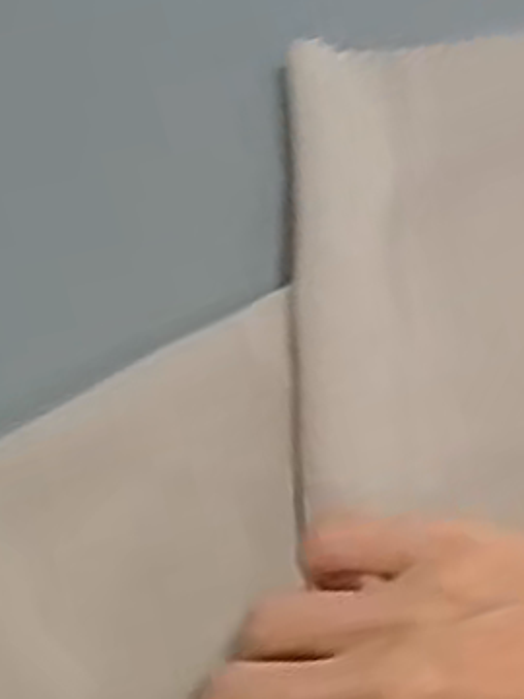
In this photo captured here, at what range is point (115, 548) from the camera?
39.2cm

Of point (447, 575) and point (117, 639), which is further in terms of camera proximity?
point (117, 639)

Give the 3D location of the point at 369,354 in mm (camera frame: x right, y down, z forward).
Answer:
(33, 2, 398)

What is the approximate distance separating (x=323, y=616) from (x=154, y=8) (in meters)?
0.33

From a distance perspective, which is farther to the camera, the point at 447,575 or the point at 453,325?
the point at 453,325

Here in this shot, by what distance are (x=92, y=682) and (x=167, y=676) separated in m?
0.02

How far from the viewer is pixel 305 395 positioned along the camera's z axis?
0.40 metres

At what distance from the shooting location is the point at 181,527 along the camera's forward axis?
0.39m

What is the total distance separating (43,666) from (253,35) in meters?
0.29

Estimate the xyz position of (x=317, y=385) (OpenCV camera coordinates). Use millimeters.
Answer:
(17, 11, 397)

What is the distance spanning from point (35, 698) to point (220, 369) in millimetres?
108

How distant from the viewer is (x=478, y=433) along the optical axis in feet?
1.27

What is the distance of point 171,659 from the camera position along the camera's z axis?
0.39 meters

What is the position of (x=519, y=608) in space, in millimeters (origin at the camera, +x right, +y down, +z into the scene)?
(59, 60, 300)

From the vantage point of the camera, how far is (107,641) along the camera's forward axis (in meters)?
0.39

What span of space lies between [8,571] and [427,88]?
0.670 ft

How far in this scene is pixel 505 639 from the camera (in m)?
0.30

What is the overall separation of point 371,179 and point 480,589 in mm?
160

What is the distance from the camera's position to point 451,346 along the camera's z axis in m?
0.40

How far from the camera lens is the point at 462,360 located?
39.5cm
